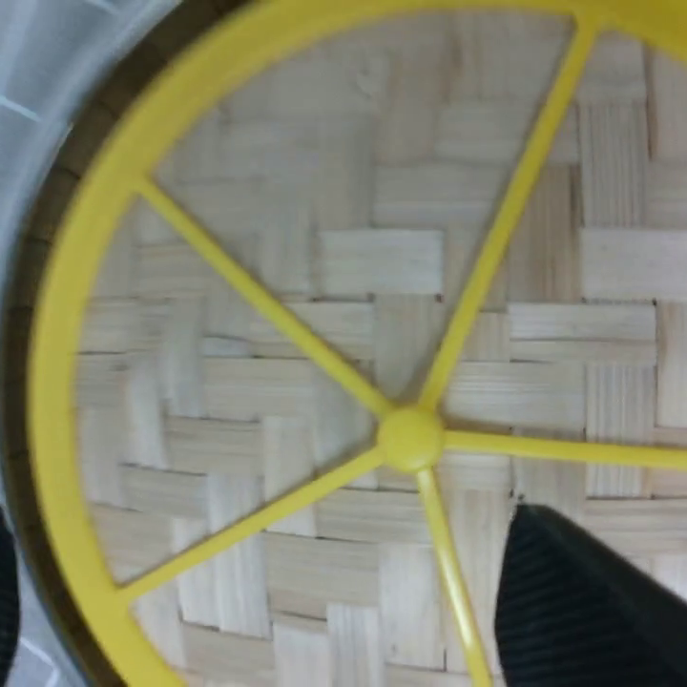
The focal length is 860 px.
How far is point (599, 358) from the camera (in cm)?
18.9
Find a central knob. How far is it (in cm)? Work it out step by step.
Position in the image: (409, 437)
Endpoints: (377, 439), (443, 439)
Size in pixels = 443 - 377 = 66 px
Actual size: about 1.5 cm
Distance from the camera = focal length * actual size / size in pixels = 860 * 1.5 / 66 = 19.5 cm
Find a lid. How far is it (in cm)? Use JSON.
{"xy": [626, 267], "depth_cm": 18.7}
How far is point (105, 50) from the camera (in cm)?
23.0
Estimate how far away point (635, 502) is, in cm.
18.8
